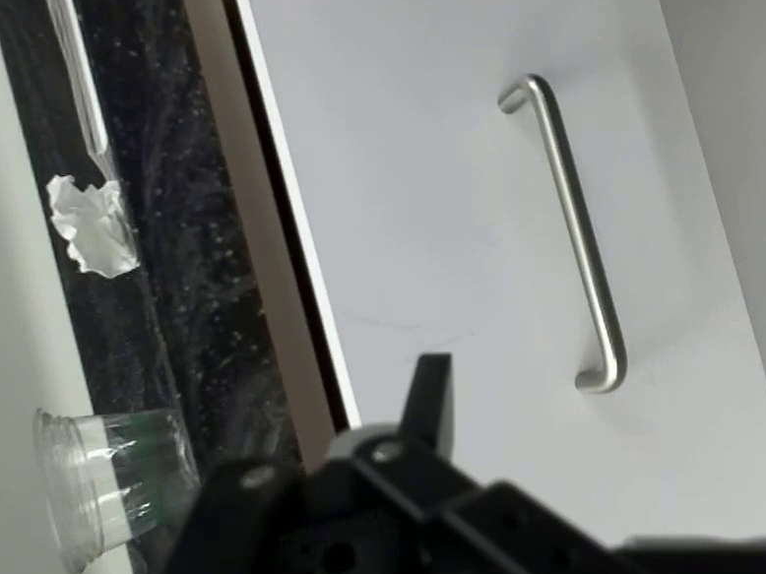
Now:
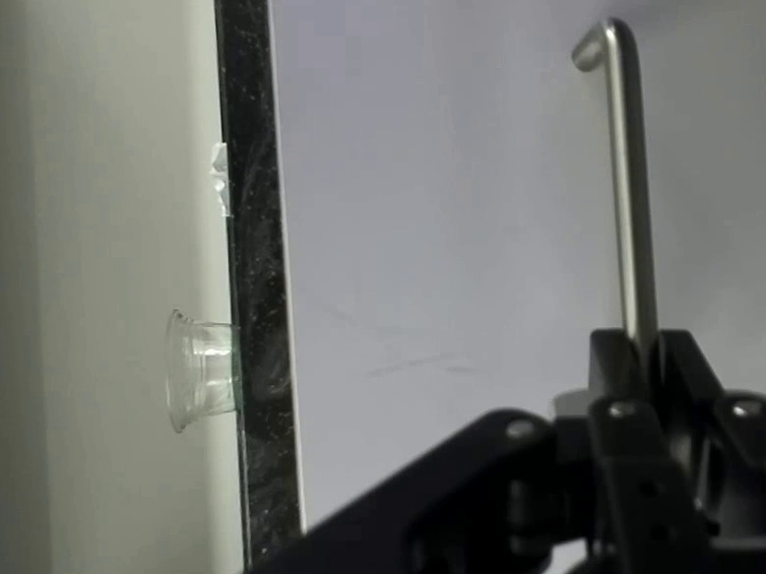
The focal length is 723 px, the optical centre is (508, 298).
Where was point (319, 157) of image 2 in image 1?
out of view
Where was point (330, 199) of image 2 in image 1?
out of view
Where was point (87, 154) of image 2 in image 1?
out of view
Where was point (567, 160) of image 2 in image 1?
out of view
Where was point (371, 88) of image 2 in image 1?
out of view
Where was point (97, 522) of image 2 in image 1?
out of view
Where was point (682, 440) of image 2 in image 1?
on the gripper
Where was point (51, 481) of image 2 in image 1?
out of view
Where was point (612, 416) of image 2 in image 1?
on the gripper
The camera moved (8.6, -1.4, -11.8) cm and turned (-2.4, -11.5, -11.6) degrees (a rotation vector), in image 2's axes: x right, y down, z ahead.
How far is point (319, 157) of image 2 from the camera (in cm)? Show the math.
In image 1: out of view, so can't triangulate
Depth ~ 18.6 cm
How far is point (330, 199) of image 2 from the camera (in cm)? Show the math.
In image 1: out of view, so can't triangulate
Depth ~ 18.7 cm
